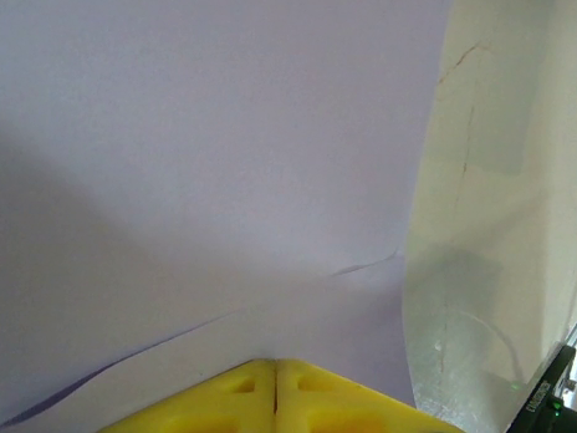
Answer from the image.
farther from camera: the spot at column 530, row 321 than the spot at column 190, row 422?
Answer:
yes
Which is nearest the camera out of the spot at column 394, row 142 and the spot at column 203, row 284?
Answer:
spot at column 203, row 284
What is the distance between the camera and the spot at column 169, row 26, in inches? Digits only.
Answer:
2.4
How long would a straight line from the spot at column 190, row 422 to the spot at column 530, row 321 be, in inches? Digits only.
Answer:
10.4
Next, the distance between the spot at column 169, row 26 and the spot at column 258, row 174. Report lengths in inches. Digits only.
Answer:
1.1
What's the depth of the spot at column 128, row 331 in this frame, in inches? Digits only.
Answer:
2.7
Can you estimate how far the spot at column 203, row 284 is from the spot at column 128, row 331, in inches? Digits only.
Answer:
0.5
